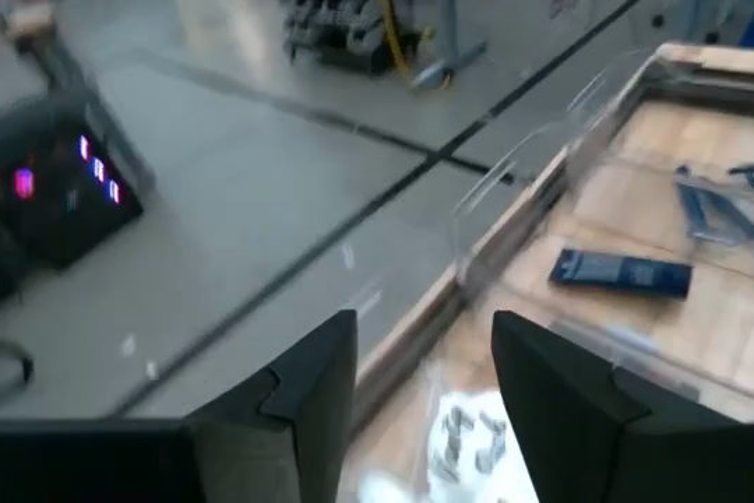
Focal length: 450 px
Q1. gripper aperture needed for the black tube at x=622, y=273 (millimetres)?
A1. Roughly 29 mm.

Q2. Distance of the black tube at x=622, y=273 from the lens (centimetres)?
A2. Close to 36.2 cm.

